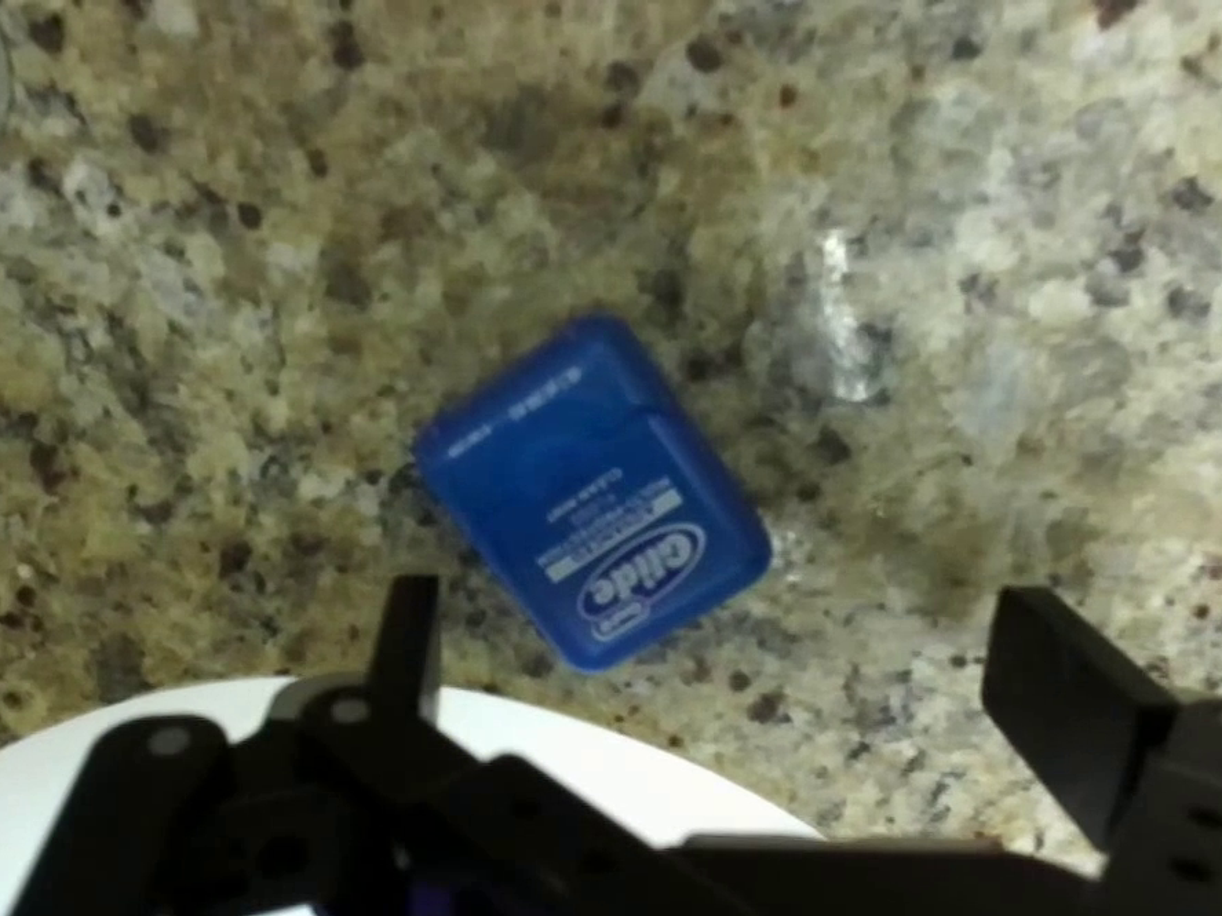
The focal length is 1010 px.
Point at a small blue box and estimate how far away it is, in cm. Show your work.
Pixel: (576, 477)
Endpoints: (504, 372), (681, 624)
Apparent size = sqrt((681 - 504)**2 + (624 - 372)**2) = 308 px
Actual size ~ 4.9 cm
Distance = focal length * actual size / apparent size = 1010 * 4.9 / 308 = 16.1 cm
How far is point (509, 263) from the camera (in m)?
0.162
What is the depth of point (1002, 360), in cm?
16.0
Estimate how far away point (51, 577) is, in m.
0.188
